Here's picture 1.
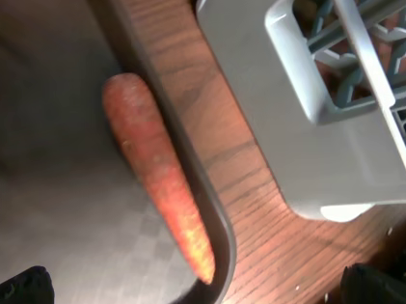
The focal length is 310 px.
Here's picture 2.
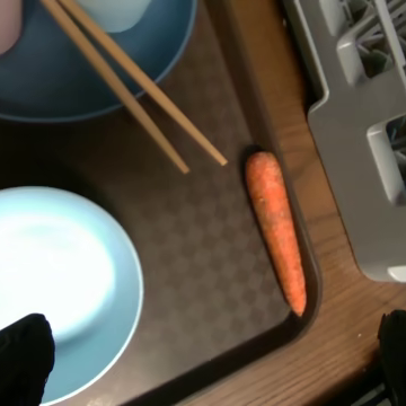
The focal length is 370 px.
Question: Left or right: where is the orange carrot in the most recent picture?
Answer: Right.

